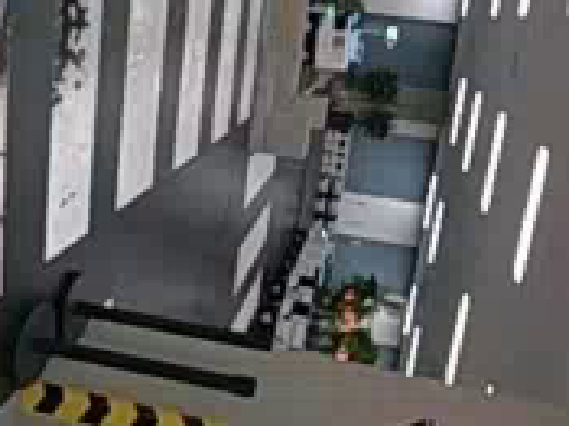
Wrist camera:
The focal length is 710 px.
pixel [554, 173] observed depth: 5.98 metres.
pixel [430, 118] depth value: 12.98 metres.
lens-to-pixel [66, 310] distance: 2.93 metres.
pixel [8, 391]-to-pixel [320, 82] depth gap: 7.18 metres.
